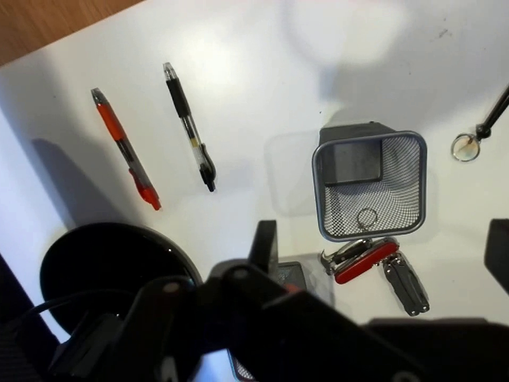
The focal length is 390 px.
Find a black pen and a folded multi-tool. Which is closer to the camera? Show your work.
Black pen: pixel (187, 123), depth ~ 41.2 cm
Folded multi-tool: pixel (406, 284), depth ~ 49.4 cm
Depths: 41.2 < 49.4
Closer to the camera: black pen
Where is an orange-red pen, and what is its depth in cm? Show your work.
Pixel: (124, 148)
Endpoints: (93, 88), (157, 210)
Size in the image = sqrt((157 - 93)**2 + (210 - 88)**2) = 138 px
Actual size ~ 14.3 cm
Depth = focal length * actual size / size in the image = 390 * 14.3 / 138 = 40.4 cm
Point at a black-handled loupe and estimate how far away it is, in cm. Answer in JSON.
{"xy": [499, 108], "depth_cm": 42.1}
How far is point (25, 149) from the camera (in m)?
0.420
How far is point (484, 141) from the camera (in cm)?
44.5
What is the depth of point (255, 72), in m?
0.402
